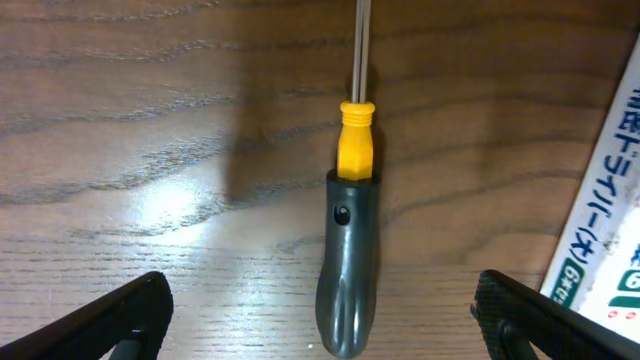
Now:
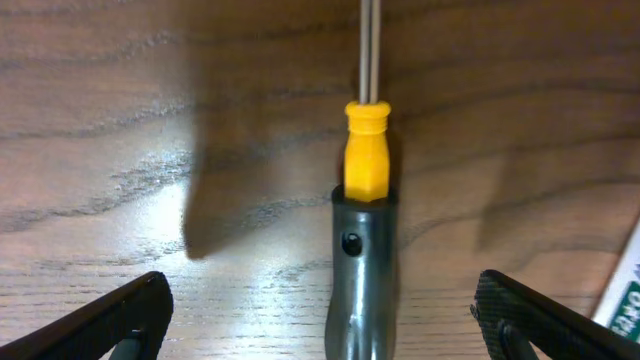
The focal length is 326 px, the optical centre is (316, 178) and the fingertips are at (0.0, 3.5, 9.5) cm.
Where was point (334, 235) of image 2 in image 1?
[327, 210]
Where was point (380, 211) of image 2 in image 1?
[365, 187]
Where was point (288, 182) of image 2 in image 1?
[291, 166]
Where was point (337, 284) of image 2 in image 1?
[328, 250]
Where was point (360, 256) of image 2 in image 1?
[348, 225]
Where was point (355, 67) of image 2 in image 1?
[349, 74]
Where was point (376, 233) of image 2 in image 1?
[361, 206]
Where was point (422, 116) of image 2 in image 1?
[401, 117]
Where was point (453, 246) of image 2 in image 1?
[426, 225]
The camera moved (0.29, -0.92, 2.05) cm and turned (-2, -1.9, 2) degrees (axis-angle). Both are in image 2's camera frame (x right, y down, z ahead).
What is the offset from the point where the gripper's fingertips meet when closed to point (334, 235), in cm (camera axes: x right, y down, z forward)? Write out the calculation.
Same point in image 1: (327, 210)
Lens distortion: small
Without the rotation = (327, 210) rotated by (2, 1.9, -2) degrees = (339, 198)
Shift in y = 198 − 235 = -37 px
Pixels from centre = 198 − 178 = 20 px
Depth = (focal length × move down − pixels from centre × move ahead) ÷ shift = (326 × (-0.92) − 20 × 2.05) ÷ (-37) = (-299.92 − 41) ÷ (-37) = -340.92 ÷ (-37) = 9.2 cm
Right of the camera = (x − centre x) × depth ÷ focal length = (334 − 316) × 9.2 ÷ 326 = 0.5 cm
Down from the camera = (y − centre y) × depth ÷ focal length = (235 − 178) × 9.2 ÷ 326 = 1.6 cm
Offset = (right, down, depth) − fingertips = (0.5, 1.6, 9.2) − (0.0, 3.5, 9.5) = (0.5, -1.9, -0.3) cm
Between the fingers? no
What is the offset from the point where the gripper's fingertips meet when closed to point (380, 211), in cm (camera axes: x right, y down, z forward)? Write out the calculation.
Same point in image 1: (365, 187)
Lens distortion: small
Without the rotation = (365, 187) rotated by (2, 1.9, -2) degrees = (376, 174)
Shift in y = 174 − 211 = -37 px
Pixels from centre = 174 − 178 = -4 px
Depth = (focal length × move down − pixels from centre × move ahead) ÷ shift = (326 × (-0.92) − (-4) × 2.05) ÷ (-37) = (-299.92 − (-8.2)) ÷ (-37) = -291.72 ÷ (-37) = 7.9 cm
Right of the camera = (x − centre x) × depth ÷ focal length = (380 − 316) × 7.9 ÷ 326 = 1.6 cm
Down from the camera = (y − centre y) × depth ÷ focal length = (211 − 178) × 7.9 ÷ 326 = 0.8 cm
Offset = (right, down, depth) − fingertips = (1.6, 0.8, 7.9) − (0.0, 3.5, 9.5) = (1.6, -2.7, -1.6) cm
Between the fingers? no
